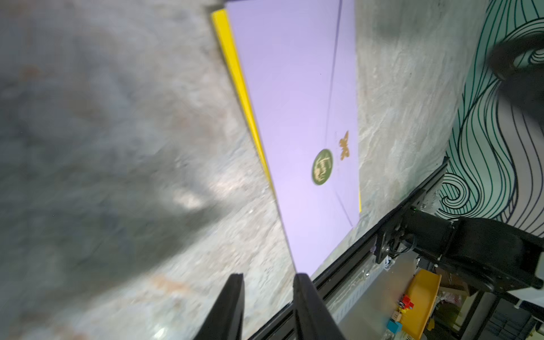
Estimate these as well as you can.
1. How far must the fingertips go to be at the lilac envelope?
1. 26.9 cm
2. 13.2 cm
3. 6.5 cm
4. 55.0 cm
2
